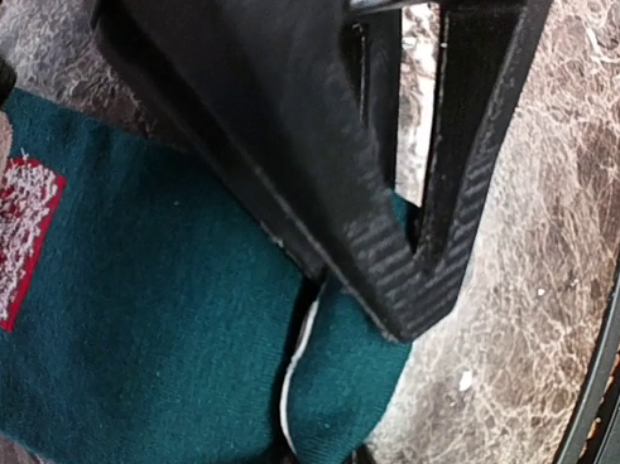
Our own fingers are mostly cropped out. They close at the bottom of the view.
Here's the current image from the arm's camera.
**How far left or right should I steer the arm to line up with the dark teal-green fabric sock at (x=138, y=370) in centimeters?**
4.0 left

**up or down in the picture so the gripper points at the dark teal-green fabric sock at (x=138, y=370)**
up

